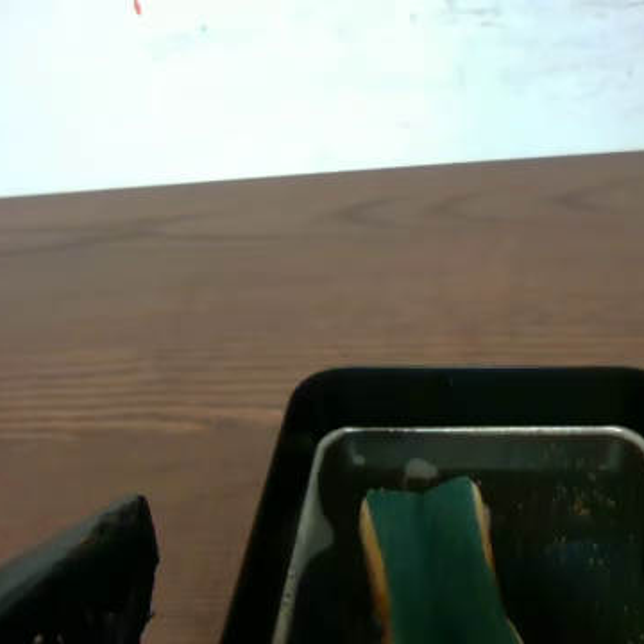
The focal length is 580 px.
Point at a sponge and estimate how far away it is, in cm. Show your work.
Position in the image: (437, 600)
Edges: (369, 581), (492, 558)
Size in the image = sqrt((492 - 369)^2 + (581 - 558)^2) = 125 px
Physical size: about 4.9 cm
Depth = focal length * physical size / size in the image = 580 * 4.9 / 125 = 22.7 cm
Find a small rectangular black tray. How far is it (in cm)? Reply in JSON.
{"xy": [584, 396], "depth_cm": 29.3}
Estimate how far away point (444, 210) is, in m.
0.52
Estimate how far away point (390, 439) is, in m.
0.31
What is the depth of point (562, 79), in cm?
54.1
